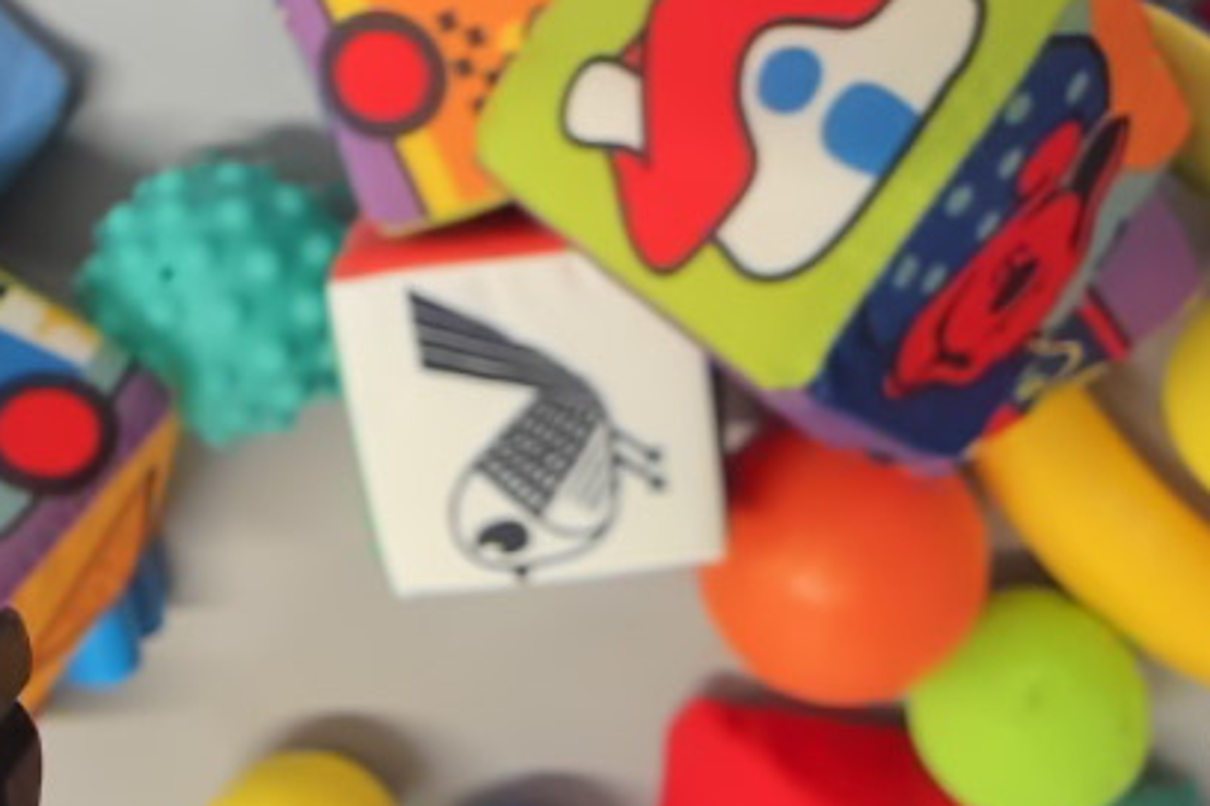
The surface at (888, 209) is 6.8 in above the table.
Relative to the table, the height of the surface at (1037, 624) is 1.4 in.
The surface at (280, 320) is 2.1 in above the table.
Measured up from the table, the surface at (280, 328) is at 2.1 in.
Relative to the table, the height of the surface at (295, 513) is 0.0 in.
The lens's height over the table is 14.7 in.
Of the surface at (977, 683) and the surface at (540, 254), the surface at (540, 254) is higher.
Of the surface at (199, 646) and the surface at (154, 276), the surface at (199, 646) is lower.
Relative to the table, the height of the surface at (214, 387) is 2.4 in.
